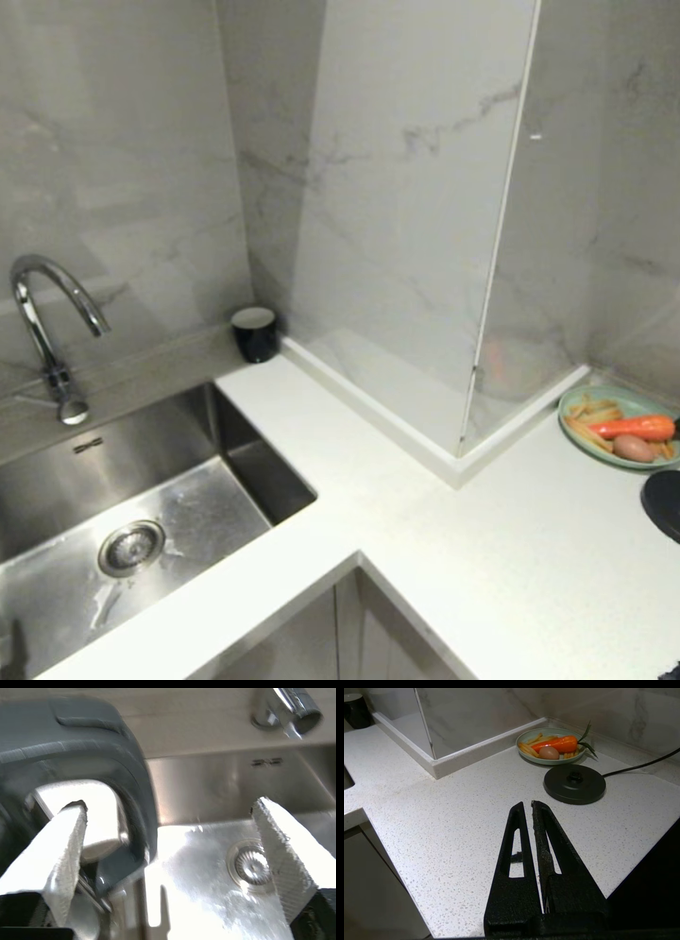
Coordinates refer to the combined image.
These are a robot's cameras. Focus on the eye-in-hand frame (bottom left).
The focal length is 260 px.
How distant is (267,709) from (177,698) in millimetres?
133

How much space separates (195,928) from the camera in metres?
0.45

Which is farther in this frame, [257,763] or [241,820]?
[241,820]

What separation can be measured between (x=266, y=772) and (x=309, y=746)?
0.07 metres

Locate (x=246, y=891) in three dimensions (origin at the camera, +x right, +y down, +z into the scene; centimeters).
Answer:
(14.8, 15.0, 49.4)

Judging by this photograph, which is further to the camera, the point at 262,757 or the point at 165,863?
the point at 165,863

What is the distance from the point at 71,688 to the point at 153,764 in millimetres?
164

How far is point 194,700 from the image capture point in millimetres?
411

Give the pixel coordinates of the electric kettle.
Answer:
(60, 750)

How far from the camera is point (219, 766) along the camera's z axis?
409 mm

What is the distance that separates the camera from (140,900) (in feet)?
1.55

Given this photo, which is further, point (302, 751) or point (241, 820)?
point (241, 820)

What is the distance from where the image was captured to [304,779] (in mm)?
466

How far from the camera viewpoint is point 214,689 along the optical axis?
40.4 cm

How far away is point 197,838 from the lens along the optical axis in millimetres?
542

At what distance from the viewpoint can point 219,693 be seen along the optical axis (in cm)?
40.9

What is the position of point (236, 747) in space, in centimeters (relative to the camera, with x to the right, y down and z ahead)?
(10.2, -10.0, 39.5)

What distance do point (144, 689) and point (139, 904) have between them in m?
0.37
